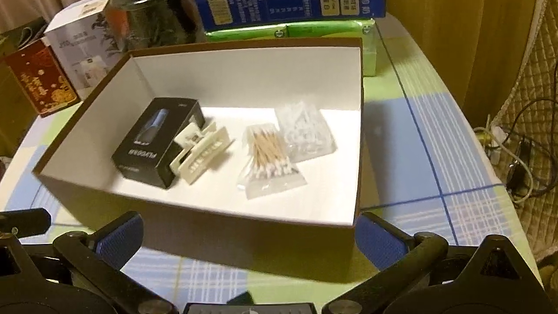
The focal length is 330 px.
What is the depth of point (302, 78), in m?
0.423
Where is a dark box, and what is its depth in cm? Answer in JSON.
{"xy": [147, 150], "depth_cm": 40.5}
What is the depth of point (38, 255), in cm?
7.4
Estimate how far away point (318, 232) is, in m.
0.213
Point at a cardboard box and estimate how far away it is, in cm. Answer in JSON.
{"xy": [239, 81], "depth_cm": 45.5}
